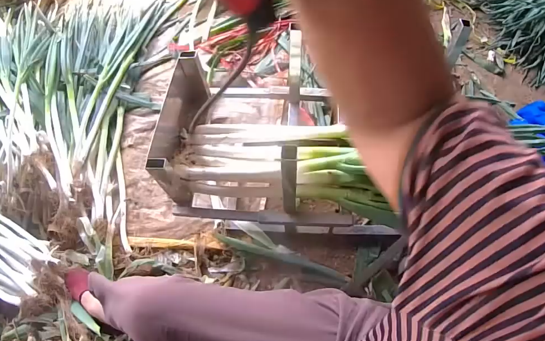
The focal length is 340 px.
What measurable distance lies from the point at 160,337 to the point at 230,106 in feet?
2.543

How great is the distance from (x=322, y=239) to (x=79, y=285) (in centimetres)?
67.1

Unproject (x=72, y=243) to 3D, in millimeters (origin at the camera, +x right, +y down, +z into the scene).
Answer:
(-582, 211, 856)

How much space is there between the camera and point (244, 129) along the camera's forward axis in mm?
769

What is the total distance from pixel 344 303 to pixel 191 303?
0.743ft

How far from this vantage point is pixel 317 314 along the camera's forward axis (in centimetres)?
45.6

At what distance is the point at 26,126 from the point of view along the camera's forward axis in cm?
86.4

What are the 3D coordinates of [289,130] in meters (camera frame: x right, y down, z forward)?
(0.039, -0.090, 0.776)

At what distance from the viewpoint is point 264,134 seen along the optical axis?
77.0 centimetres

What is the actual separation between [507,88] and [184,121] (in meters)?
1.214

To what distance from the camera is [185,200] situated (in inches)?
29.02

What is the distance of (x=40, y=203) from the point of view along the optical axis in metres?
0.904

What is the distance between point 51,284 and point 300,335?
0.721 meters

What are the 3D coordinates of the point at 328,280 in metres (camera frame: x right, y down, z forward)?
(0.140, 0.283, 0.838)

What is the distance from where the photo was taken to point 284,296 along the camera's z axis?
0.473m

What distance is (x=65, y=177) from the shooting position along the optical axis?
2.966 ft

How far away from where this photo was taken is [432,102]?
8.25 inches
